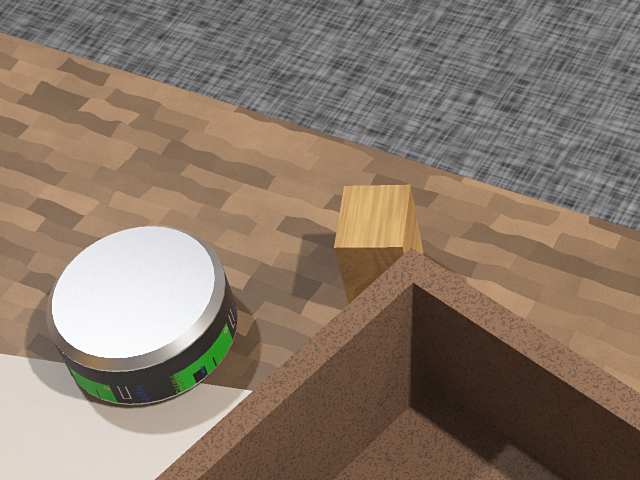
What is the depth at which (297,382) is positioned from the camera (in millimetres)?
575

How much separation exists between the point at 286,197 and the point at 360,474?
17.3 centimetres

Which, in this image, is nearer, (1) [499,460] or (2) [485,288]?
(1) [499,460]

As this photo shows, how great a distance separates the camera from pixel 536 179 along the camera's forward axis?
1.684 meters

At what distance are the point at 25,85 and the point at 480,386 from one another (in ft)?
1.171

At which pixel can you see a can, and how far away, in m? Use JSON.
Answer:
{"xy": [142, 314], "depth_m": 0.664}

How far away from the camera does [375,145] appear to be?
1764 millimetres

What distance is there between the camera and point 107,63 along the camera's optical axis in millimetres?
1951

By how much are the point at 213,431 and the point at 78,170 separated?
0.260 m

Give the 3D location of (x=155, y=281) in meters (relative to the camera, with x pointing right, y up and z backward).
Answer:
(-0.076, -0.019, -0.676)

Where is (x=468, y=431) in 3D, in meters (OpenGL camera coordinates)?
(0.064, -0.082, -0.632)

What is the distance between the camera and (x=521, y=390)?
587mm

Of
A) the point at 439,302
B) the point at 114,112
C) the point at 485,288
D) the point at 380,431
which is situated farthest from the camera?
the point at 114,112

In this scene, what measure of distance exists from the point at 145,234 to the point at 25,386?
0.091m

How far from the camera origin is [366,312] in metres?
0.592

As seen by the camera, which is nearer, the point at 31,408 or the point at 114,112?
the point at 31,408

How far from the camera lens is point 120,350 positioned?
65.3 centimetres

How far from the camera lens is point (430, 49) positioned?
6.094 feet
